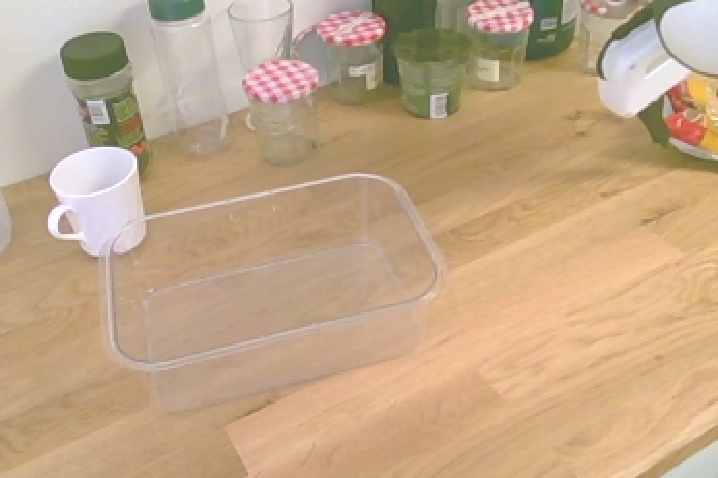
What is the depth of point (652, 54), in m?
0.698
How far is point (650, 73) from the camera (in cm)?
71.4
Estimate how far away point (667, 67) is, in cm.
72.0
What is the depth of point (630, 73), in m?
0.698
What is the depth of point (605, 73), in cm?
70.7
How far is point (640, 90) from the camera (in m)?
0.721
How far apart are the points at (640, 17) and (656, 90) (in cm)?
8.0
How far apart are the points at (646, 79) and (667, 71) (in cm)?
2.4
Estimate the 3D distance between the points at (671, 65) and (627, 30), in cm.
6.6
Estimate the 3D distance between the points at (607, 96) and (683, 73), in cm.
7.4
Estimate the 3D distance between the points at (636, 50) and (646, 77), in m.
0.037
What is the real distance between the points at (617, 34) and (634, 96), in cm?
6.7
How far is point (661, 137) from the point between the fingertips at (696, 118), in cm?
5.6
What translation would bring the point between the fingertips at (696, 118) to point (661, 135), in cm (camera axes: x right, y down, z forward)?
-4.8, 1.9, -3.0
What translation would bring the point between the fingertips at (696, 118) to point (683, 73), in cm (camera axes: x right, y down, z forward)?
-5.2, -3.2, -9.5
